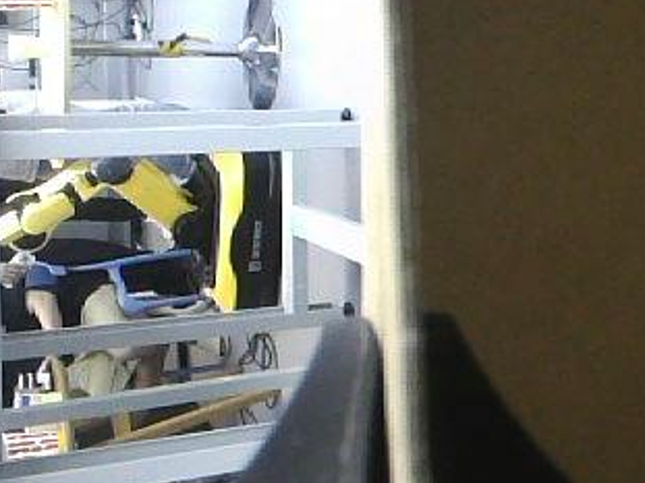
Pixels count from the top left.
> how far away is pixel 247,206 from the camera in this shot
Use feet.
10.6 feet
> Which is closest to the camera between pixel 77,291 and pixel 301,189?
Pixel 301,189
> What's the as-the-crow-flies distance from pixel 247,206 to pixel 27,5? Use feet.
3.0 feet
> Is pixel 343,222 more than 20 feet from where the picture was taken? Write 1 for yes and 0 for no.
0
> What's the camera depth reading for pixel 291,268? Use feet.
9.8 feet
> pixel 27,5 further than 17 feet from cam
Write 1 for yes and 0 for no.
0
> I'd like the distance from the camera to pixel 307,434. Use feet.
0.3 feet
